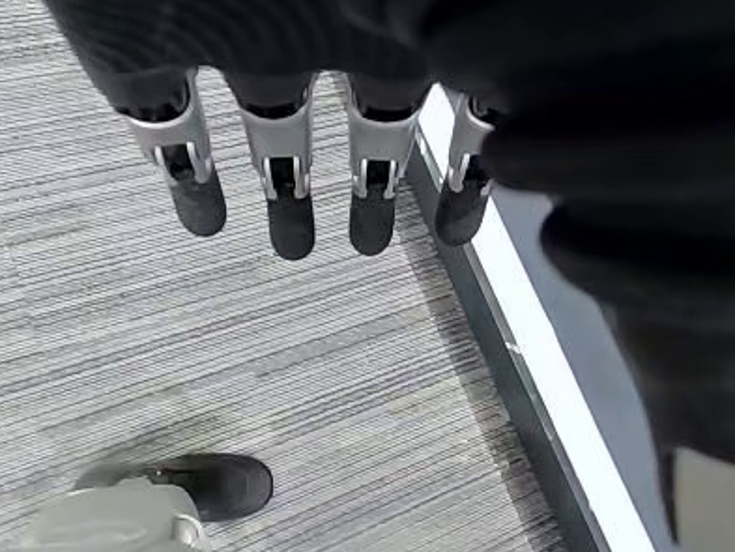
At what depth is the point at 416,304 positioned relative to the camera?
60.4 centimetres

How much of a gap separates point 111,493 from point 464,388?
14.42 inches

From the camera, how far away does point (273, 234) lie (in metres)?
0.184

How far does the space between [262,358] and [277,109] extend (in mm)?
435

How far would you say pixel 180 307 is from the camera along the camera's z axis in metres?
0.535

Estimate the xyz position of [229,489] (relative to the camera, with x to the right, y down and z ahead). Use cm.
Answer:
(-11.9, 18.4, 48.5)

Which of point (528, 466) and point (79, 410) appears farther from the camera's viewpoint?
point (528, 466)

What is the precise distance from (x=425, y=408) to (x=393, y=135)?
46.4cm

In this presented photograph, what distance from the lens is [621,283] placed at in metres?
0.067

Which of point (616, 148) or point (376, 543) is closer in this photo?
point (616, 148)

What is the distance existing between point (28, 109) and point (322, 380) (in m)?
0.382

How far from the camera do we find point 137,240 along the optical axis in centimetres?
54.2

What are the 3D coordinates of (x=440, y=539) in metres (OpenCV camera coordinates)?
(0.067, 0.246, 0.534)

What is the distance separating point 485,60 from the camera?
0.206 ft

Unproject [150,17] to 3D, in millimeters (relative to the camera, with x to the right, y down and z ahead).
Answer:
(-28, -33, 75)

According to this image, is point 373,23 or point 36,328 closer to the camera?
point 373,23

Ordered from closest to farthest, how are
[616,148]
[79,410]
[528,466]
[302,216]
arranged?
[616,148] < [302,216] < [79,410] < [528,466]

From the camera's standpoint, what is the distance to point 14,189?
52.5cm

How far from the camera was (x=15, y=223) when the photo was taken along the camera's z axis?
516 mm

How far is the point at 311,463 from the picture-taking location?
0.527 meters

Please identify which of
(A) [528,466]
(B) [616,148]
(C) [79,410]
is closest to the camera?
(B) [616,148]

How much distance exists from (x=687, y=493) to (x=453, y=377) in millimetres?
519

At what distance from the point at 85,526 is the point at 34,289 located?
0.306m
